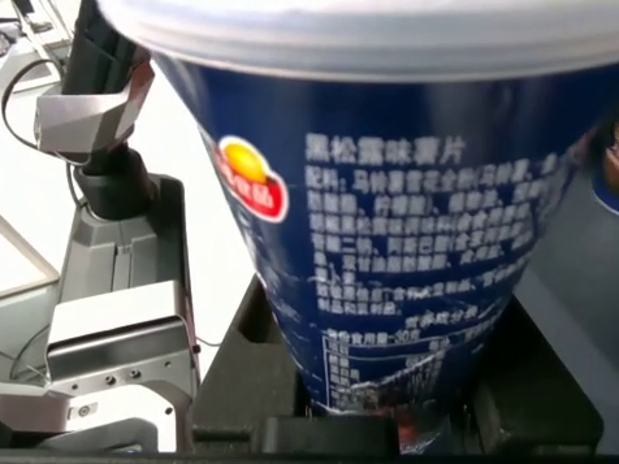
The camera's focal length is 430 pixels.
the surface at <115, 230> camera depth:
56 cm
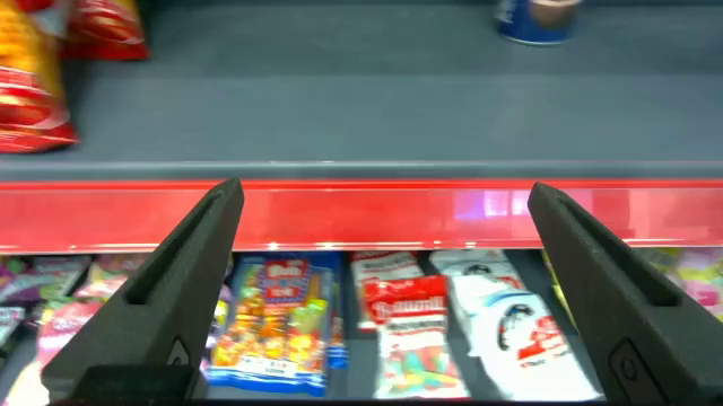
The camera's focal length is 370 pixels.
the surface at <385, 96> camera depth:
25 cm
